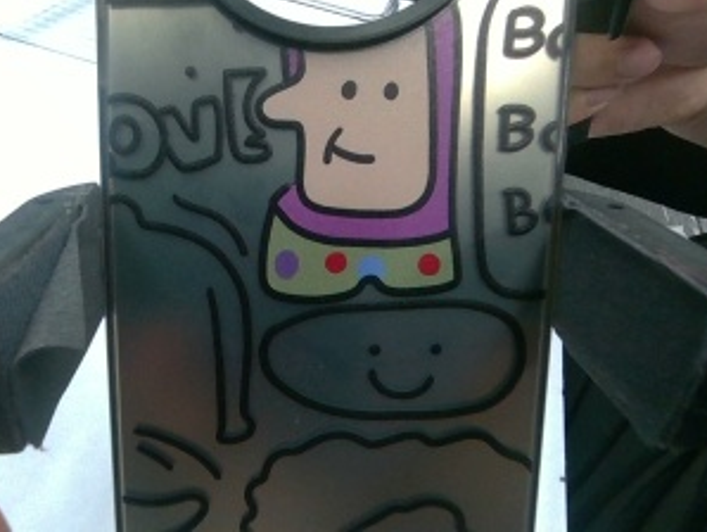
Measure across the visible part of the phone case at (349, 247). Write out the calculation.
Physical span: about 7.4 cm
Edges: (107, 247), (549, 247)
Span in pixels = 549 - 107 = 442 px
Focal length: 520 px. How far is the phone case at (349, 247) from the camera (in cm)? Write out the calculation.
Depth = focal length * physical span / span in pixels = 520 * 7.4 / 442 = 8.7 cm
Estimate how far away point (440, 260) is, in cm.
8.7
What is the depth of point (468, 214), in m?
0.09
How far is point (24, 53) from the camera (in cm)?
32.5
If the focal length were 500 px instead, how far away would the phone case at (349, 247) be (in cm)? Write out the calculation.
Depth = focal length * physical span / span in pixels = 500 * 7.4 / 442 = 8.4 cm
